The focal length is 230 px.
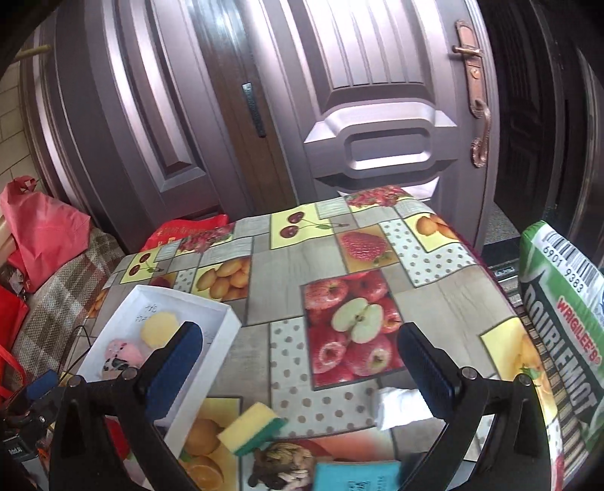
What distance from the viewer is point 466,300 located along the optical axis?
24.7 cm

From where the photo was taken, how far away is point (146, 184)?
0.704 m

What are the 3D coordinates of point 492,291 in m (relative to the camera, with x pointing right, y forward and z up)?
(0.270, 0.238, -0.049)

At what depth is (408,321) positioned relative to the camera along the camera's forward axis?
0.261 metres

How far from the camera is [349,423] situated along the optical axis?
7.33 inches

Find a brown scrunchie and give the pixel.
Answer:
(281, 467)

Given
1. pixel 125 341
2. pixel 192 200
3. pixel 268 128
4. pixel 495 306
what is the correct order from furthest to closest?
pixel 192 200, pixel 268 128, pixel 125 341, pixel 495 306

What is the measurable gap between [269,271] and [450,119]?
739 millimetres

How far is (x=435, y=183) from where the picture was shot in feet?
2.301

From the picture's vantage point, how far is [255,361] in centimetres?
26.9

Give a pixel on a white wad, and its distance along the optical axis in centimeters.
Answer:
(399, 409), 15.8 centimeters

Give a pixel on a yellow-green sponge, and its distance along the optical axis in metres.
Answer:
[250,428], 0.166 metres

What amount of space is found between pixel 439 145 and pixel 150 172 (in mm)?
1012

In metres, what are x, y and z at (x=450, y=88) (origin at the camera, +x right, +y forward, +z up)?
(0.481, 0.476, 0.531)

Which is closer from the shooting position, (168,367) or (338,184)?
(168,367)

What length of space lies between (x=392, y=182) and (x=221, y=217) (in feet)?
1.970

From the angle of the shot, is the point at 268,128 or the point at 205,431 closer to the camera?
the point at 205,431

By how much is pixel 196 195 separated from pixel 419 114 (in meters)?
0.794

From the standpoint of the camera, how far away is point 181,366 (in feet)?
0.270

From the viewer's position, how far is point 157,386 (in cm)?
6.2
